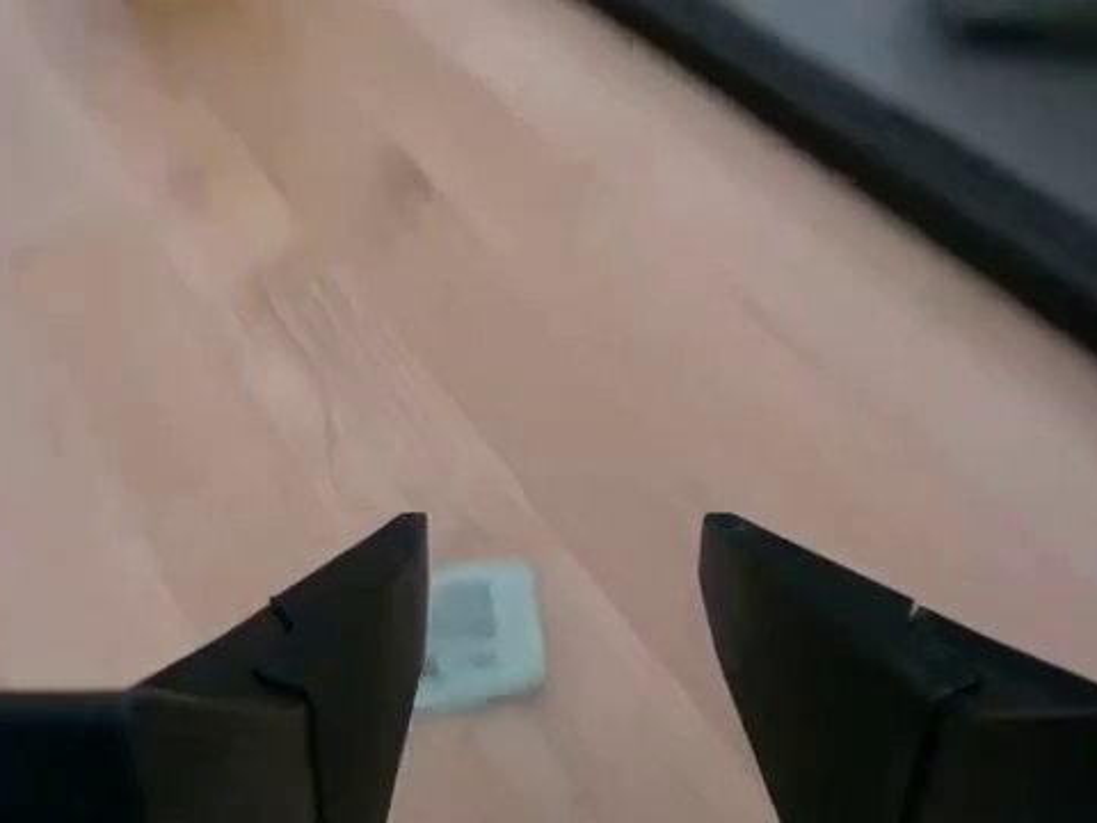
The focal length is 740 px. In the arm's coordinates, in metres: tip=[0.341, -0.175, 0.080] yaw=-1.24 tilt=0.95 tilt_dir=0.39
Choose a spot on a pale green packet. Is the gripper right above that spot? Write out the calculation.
Pale green packet: pixel (483, 664)
Where the gripper would land: (563, 677)
Offset right in the picture ≈ -0.019 m
Offset up in the picture ≈ 0.003 m
Picture right, in the arm's axes = (cos(yaw), sin(yaw)) = (cos(-1.24), sin(-1.24)) = (0.325, -0.946)
Picture up, in the arm's axes = (-sin(yaw), cos(yaw)) = (0.946, 0.325)
Move = offset right × picture right + offset up × picture up = -0.019 × (0.325, -0.946) + 0.003 × (0.946, 0.325) = (-0.003, 0.019) m
Target = tip + move = (0.341, -0.175) + (-0.003, 0.019) = (0.338, -0.156) m
Length of the move = √((-0.003)² + 0.019²) = 0.019 m
Lined up (within 0.02 m)? 0.019 < 0.02, so yes
